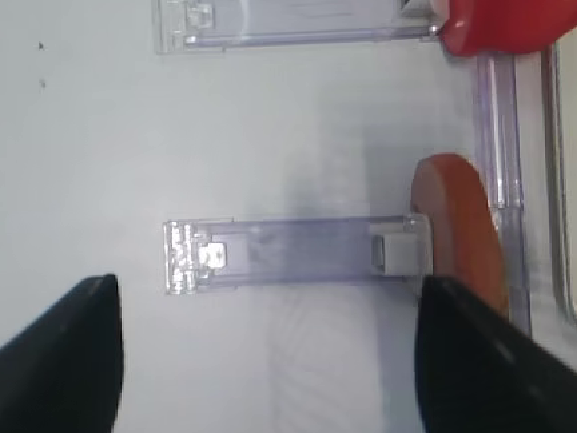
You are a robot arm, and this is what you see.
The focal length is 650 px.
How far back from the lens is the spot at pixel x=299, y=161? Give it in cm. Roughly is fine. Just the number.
35

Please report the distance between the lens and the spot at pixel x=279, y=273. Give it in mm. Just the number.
350

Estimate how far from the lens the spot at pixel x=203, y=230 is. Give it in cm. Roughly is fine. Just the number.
35

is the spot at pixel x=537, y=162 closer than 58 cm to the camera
Yes.

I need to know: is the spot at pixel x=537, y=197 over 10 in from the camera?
Yes.

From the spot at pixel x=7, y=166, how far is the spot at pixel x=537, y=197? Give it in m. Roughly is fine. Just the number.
0.28

